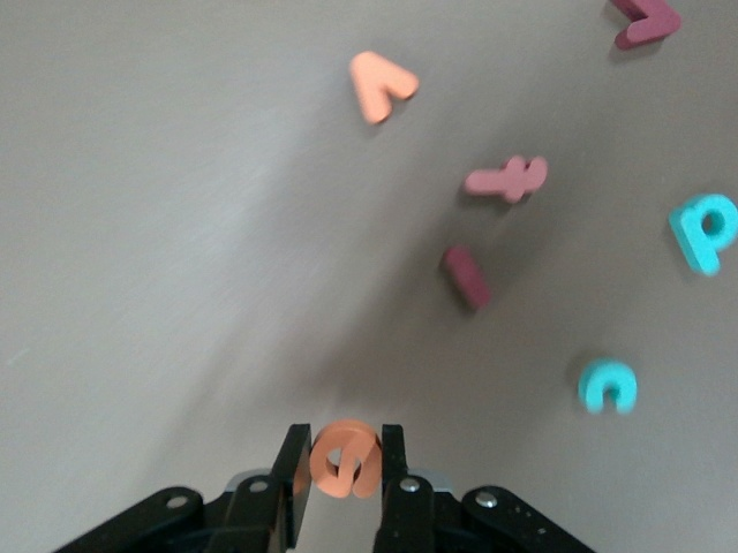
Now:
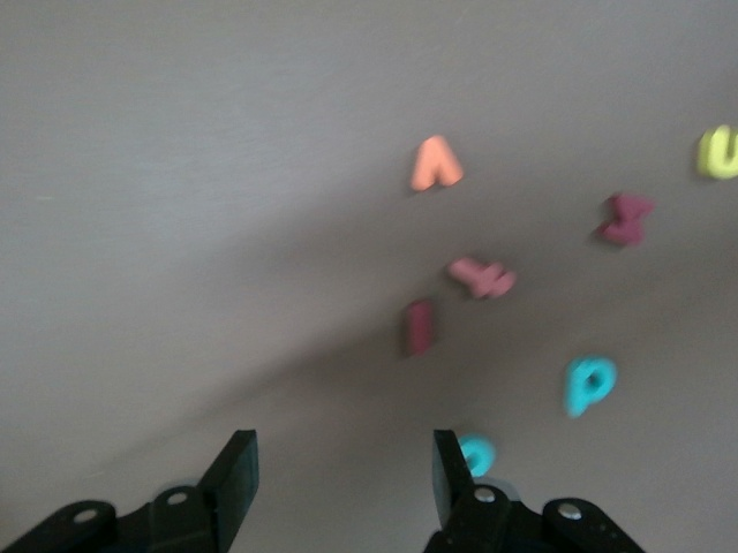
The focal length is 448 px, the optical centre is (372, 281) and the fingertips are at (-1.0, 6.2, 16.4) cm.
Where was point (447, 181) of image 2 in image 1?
[405, 95]
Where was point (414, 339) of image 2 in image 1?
[469, 289]
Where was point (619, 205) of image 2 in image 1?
out of view
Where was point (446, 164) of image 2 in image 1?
[391, 78]
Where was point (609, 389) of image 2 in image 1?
[735, 225]
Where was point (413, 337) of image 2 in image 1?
[467, 287]
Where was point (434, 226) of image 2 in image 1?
[419, 153]
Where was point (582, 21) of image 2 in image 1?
out of view
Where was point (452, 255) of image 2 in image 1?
[460, 174]
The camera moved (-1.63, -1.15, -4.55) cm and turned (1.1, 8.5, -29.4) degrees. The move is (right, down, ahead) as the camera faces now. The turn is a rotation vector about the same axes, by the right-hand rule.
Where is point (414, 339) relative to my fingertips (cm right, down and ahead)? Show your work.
Same point in image 1: (469, 289)
Lens distortion: small
Corrected for the turn = (469, 289) rotated by (-1.1, -8.5, 29.4) degrees = (386, 326)
Parallax in x = 386 - 414 = -28 px
Pixels from centre = 386 - 372 = 14 px
Depth = (focal length * move right - pixels from centre * move ahead) / parallax = (448 * (-1.63) - 14 * (-4.55)) / (-28) = (-730.24 - (-63.7)) / (-28) = -666.54 / (-28) = 23.8 cm
Right of the camera = (x - centre x) * depth / focal length = (414 - 372) * 23.8 / 448 = 2.2 cm
Down from the camera = (y - centre y) * depth / focal length = (339 - 281) * 23.8 / 448 = 3.1 cm
From the fingertips = (right, down, depth) - fingertips = (2.2, 3.1, 23.8) - (-1.0, 6.2, 16.4) = (3.2, -3.1, 7.4) cm
If I closed now, would that point be between the fingertips? no
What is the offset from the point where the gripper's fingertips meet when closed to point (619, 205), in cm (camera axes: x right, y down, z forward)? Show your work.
Same point in image 1: out of view, so can't triangulate
Estimated depth ~ 23.7 cm
Right of the camera ~ 13.2 cm
Down from the camera ~ -4.1 cm
From the fingertips = (right, down, depth) - fingertips = (13.2, -4.1, 23.7) - (-1.0, 6.2, 16.4) = (14.2, -10.3, 7.3) cm
If I closed now, would that point be between the fingertips? no
